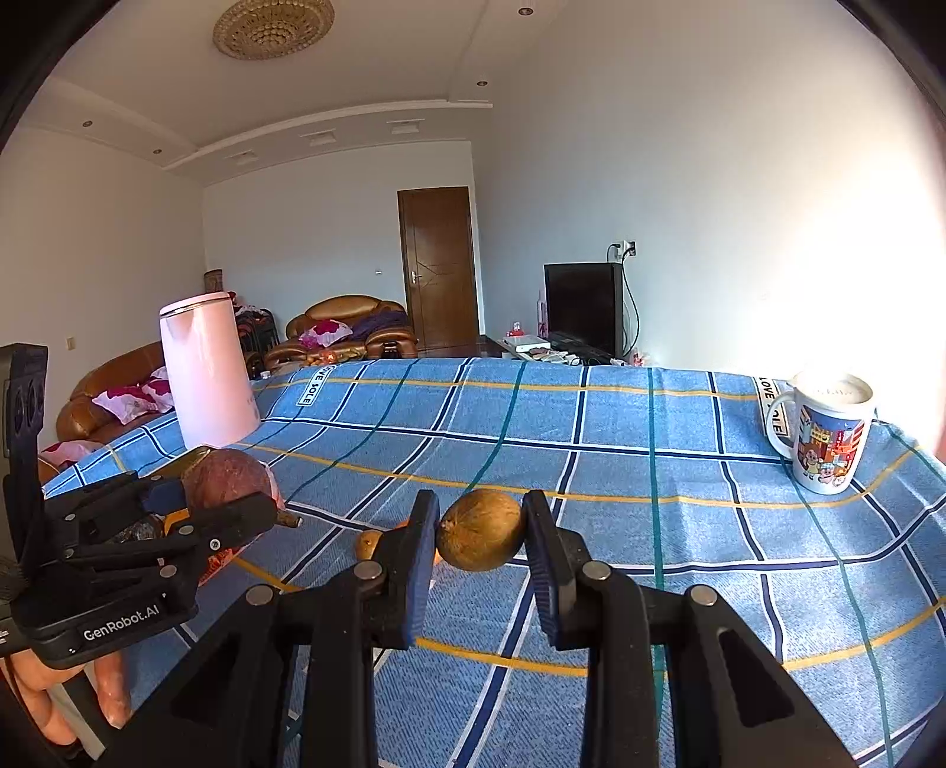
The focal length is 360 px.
the brownish-green fruit at (x=480, y=531) distance from viewpoint (cm): 10
